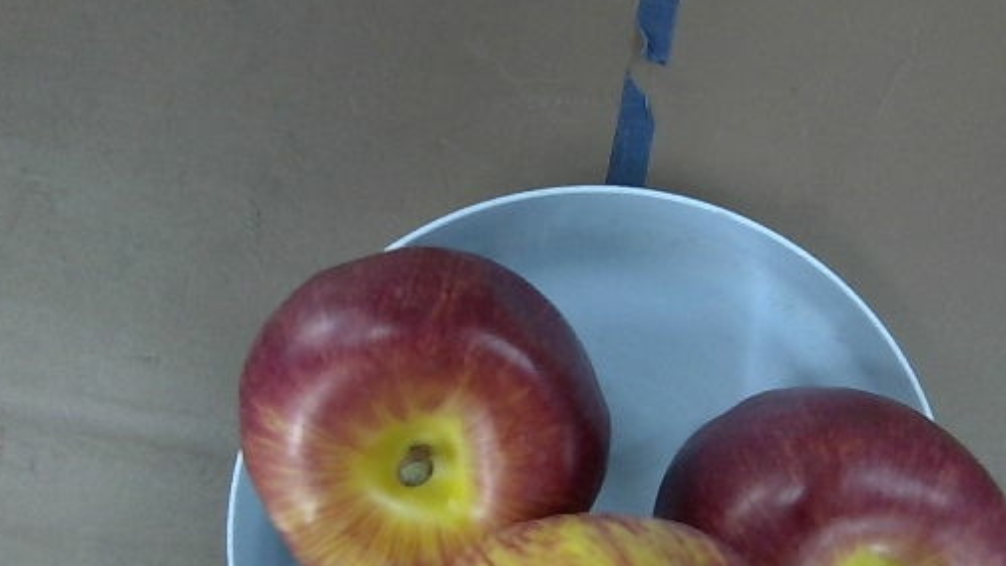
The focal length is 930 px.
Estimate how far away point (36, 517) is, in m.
0.247
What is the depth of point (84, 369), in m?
0.242
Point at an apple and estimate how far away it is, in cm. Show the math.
Position in the image: (421, 401)
Endpoints: (270, 514), (560, 317)
Apparent span = √((560 − 270)² + (514 − 317)²) = 351 px
Actual span ≈ 6.9 cm
Distance = focal length × actual span / apparent span = 930 × 6.9 / 351 = 18.3 cm
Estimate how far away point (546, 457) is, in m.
0.179
